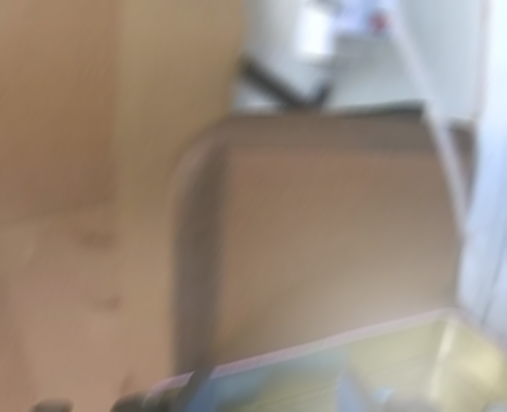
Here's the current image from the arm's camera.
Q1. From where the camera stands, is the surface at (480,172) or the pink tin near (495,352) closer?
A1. The pink tin near (495,352).

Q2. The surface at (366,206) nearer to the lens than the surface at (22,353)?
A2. No.

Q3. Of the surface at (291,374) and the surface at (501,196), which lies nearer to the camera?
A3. The surface at (291,374).

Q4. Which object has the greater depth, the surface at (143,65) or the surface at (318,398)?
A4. The surface at (318,398).

